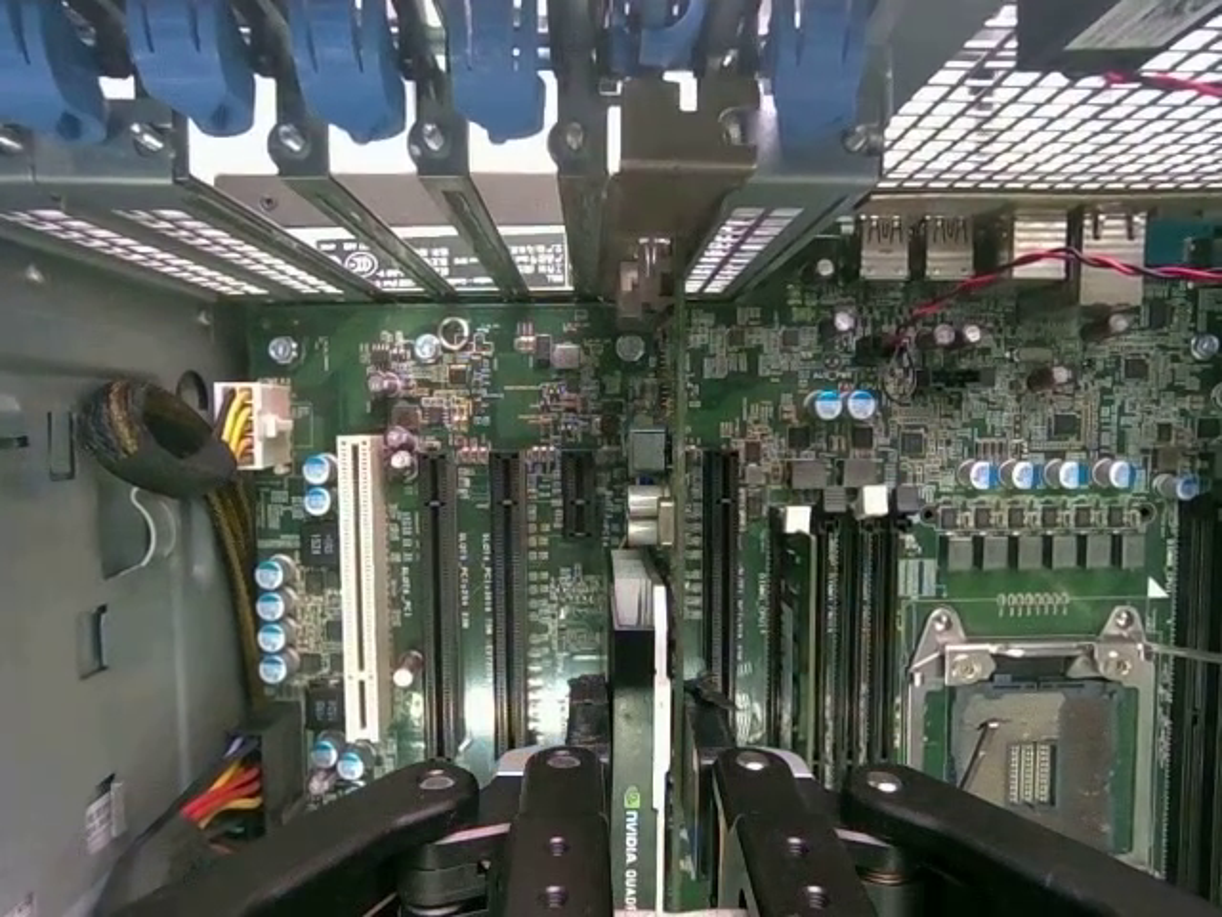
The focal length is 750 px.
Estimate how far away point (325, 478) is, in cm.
21.2
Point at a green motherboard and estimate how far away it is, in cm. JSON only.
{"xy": [478, 478], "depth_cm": 21.9}
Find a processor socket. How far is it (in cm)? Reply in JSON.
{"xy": [1032, 736], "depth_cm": 22.5}
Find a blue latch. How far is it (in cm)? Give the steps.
Position in the image: (344, 58)
Opposite edges: (300, 78), (396, 55)
Size in the image = √((396 - 300)² + (78 - 55)²) = 99 px
True size ≈ 1.3 cm
Depth = focal length · true size / size in the image = 750 · 1.3 / 99 = 9.8 cm
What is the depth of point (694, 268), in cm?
17.3
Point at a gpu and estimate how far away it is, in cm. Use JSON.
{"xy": [642, 707], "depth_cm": 13.8}
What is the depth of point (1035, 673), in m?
0.22
